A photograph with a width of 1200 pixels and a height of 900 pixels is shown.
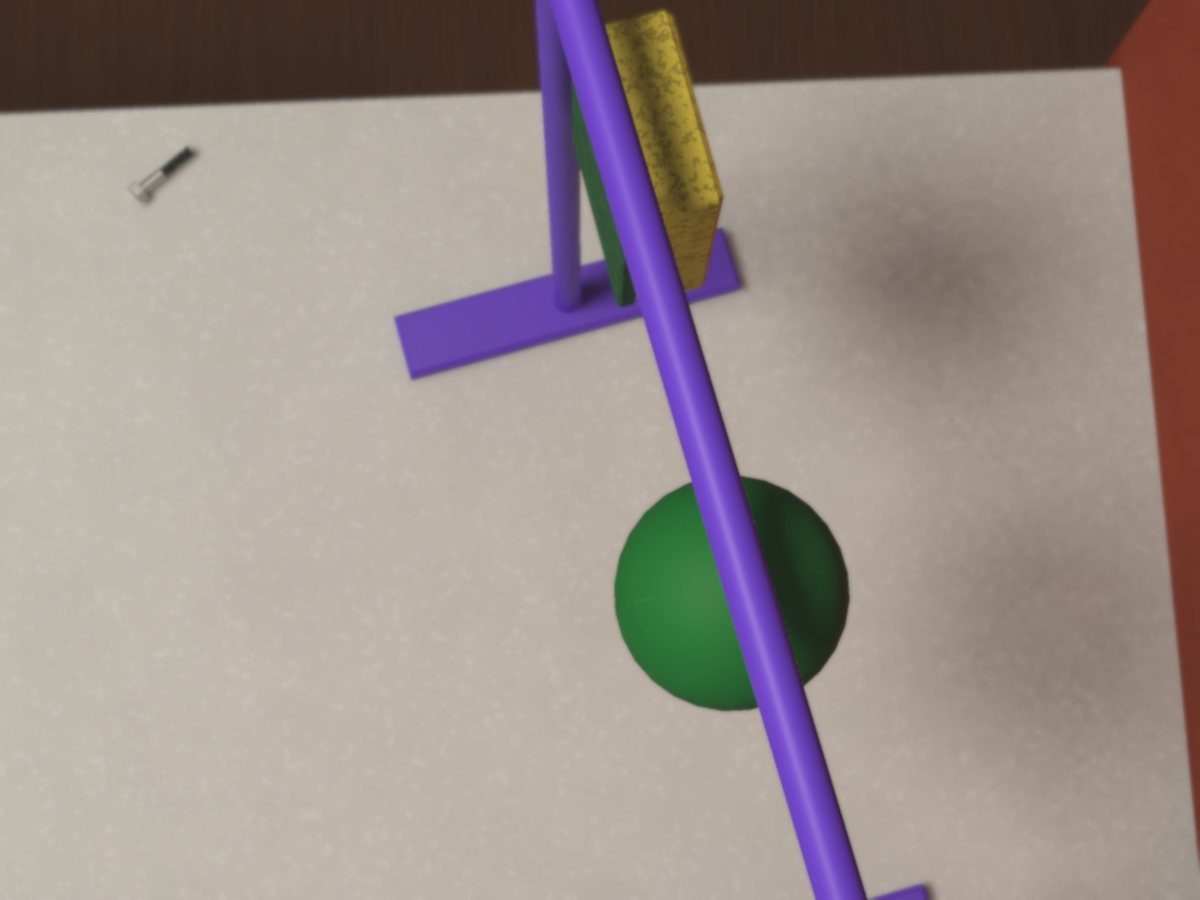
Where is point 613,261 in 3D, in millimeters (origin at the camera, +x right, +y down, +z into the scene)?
(4, -59, 611)

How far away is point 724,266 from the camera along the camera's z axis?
0.911 meters

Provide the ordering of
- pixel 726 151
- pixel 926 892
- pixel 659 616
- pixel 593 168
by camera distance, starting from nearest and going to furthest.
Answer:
pixel 659 616, pixel 593 168, pixel 926 892, pixel 726 151

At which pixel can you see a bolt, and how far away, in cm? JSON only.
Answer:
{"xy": [159, 175], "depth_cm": 92.2}

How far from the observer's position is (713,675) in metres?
0.528

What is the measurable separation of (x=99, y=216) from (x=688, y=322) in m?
0.501

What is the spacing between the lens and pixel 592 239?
926 mm

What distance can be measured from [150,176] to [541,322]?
199 mm

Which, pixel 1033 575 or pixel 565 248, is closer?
pixel 565 248

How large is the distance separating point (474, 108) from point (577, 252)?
15.5 cm

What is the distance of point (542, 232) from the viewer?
3.039ft

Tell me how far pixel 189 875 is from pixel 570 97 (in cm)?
42.5

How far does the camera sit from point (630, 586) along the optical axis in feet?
1.762

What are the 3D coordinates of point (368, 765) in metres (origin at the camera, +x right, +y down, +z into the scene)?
(-0.105, 0.142, 0.881)

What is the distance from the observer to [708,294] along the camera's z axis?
91.1 cm

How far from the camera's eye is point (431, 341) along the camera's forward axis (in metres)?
0.904

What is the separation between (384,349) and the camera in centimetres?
91.5

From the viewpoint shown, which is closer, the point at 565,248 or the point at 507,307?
the point at 565,248
